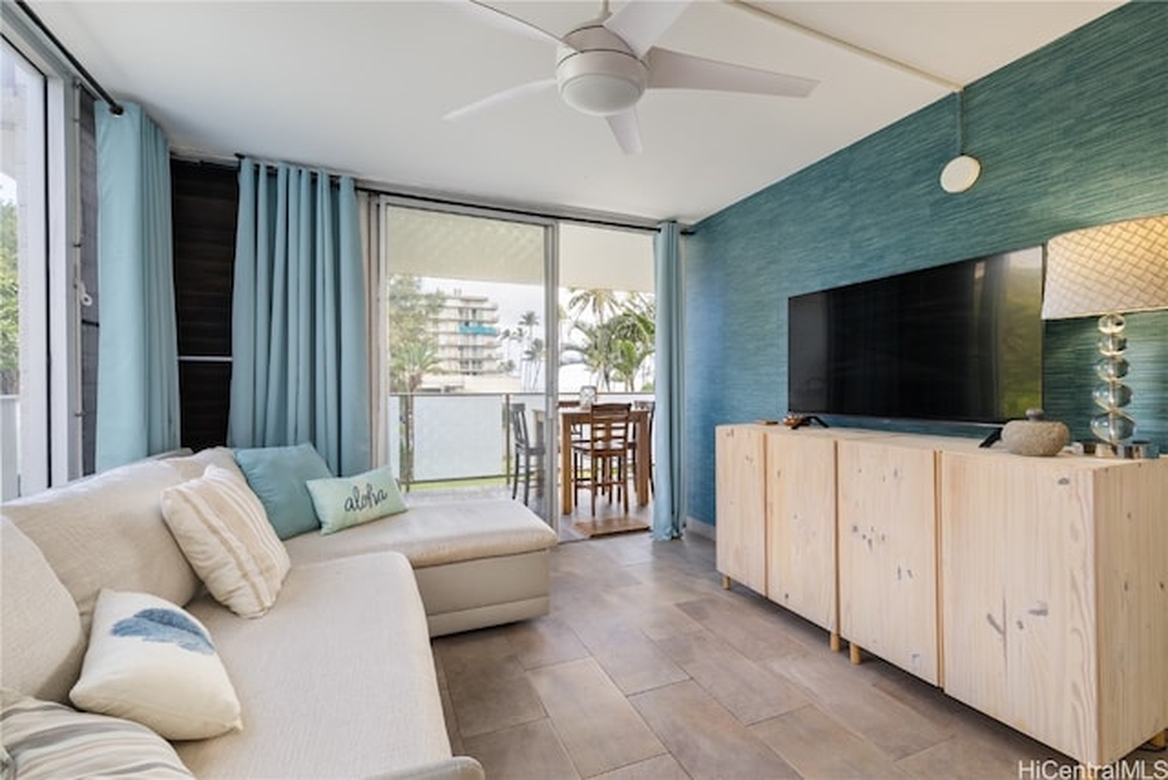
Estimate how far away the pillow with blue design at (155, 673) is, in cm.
97.7
